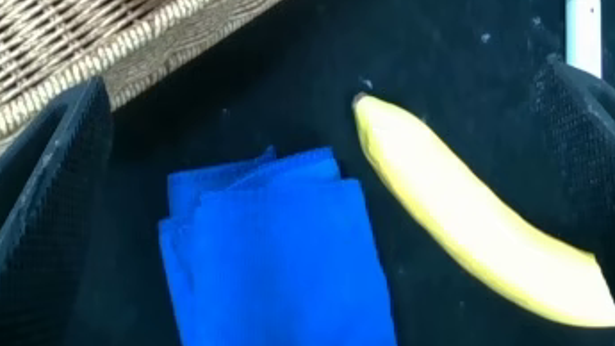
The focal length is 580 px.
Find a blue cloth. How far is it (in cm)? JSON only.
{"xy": [277, 280], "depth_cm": 23.3}
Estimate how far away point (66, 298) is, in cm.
9.4
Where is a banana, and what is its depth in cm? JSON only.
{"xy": [546, 275], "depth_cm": 26.5}
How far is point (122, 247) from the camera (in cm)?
26.2
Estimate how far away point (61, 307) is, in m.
0.092
